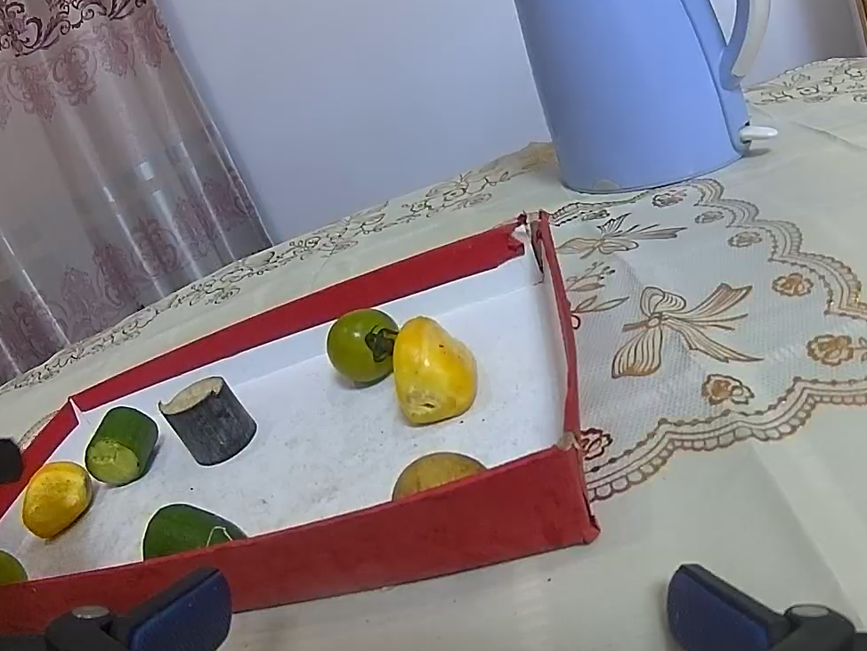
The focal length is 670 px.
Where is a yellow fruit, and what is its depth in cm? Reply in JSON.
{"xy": [436, 382], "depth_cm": 25.0}
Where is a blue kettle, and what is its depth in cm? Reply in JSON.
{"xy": [635, 65], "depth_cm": 38.1}
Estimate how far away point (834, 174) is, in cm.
33.3
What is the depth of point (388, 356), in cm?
29.7
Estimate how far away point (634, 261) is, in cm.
32.1
